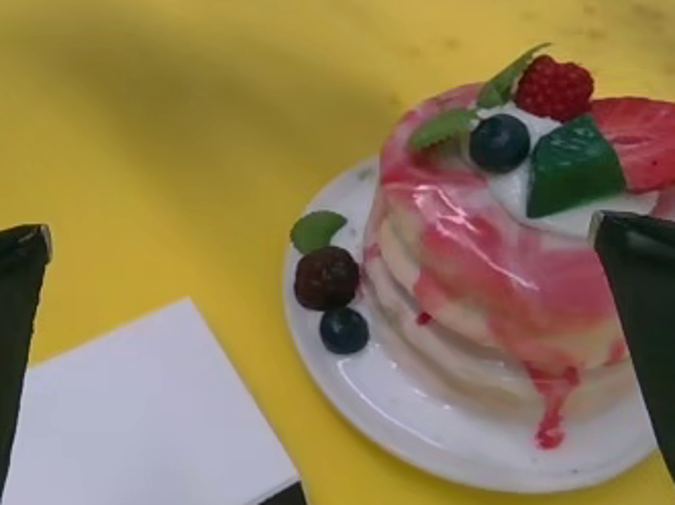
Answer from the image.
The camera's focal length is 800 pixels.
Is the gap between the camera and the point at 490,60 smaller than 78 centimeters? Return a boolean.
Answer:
True
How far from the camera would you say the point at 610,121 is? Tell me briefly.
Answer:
20.1 centimeters.
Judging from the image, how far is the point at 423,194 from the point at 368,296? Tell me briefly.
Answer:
Somewhere around 4.3 centimeters.
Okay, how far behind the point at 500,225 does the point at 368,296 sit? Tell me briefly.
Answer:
4.1 centimeters behind.
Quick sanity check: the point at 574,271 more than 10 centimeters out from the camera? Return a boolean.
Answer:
True
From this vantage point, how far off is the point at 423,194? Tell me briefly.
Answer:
The point at 423,194 sits about 20.2 centimeters away.
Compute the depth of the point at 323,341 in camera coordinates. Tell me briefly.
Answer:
I'd estimate 23.3 centimeters.
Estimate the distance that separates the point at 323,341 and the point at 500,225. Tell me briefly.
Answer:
My estimate is 6.7 centimeters.
